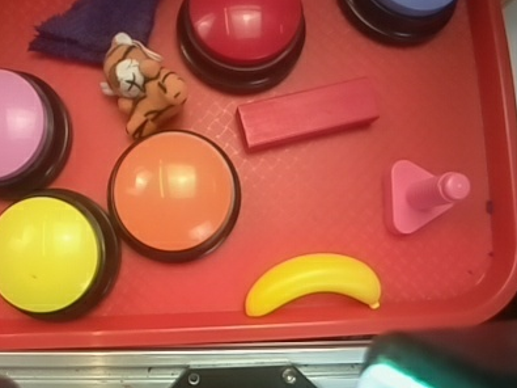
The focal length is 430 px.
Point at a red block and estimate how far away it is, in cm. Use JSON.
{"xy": [309, 113], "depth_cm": 28.1}
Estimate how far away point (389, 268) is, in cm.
29.1
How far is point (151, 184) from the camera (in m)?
0.26
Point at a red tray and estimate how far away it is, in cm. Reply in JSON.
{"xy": [486, 125], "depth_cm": 29.4}
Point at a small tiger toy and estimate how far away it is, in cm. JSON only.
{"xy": [140, 85], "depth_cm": 26.1}
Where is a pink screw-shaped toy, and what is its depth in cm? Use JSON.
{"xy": [420, 192], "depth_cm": 26.3}
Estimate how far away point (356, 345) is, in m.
0.28
